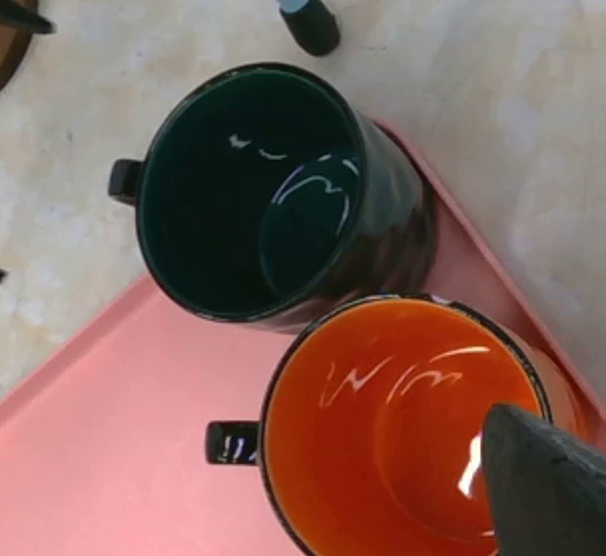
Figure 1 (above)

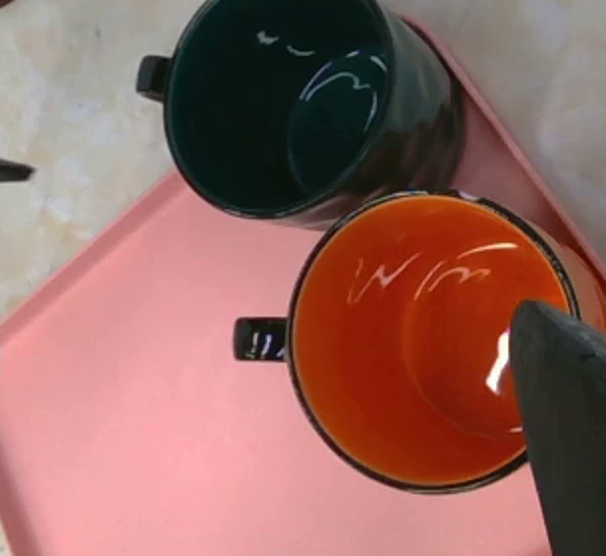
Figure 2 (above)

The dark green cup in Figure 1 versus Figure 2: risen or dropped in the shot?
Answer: Dropped
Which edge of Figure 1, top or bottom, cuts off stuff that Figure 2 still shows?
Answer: Bottom
